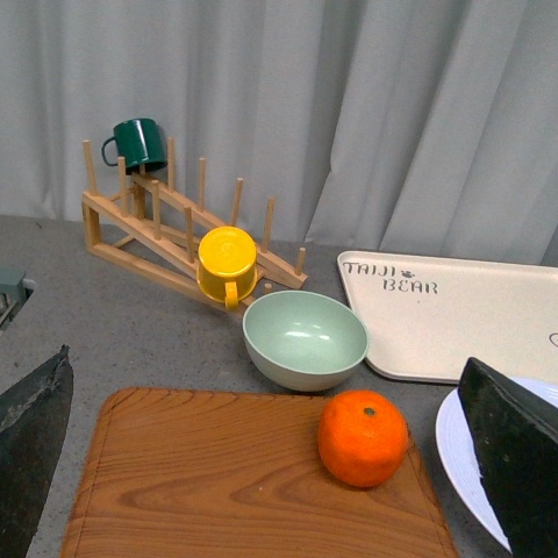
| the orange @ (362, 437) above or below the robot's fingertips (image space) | Below |
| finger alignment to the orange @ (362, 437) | Right by 103 millimeters, down by 220 millimeters |
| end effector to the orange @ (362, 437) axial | 178 millimeters |
